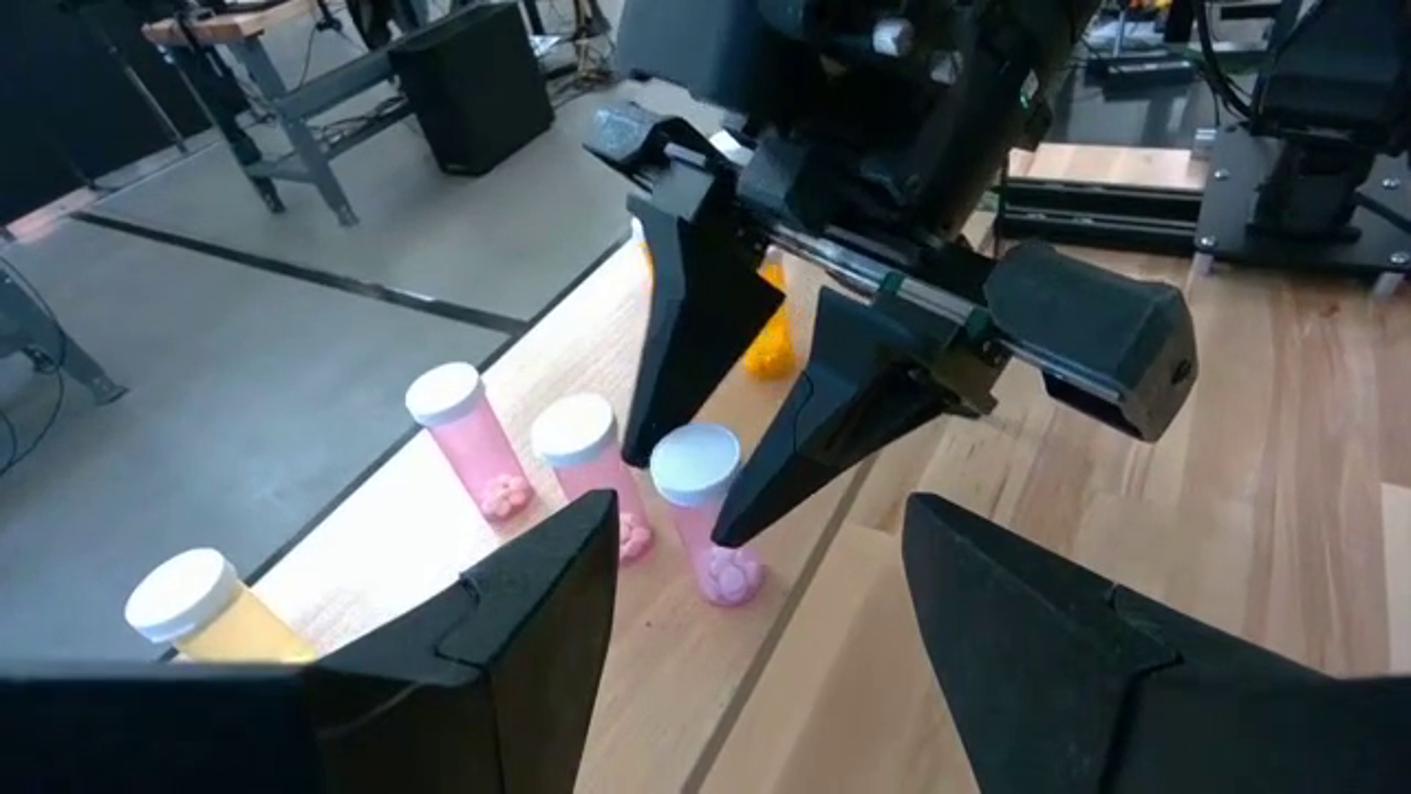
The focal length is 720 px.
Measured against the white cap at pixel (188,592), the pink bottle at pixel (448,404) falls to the right in the image.
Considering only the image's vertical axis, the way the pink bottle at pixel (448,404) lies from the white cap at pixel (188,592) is up.
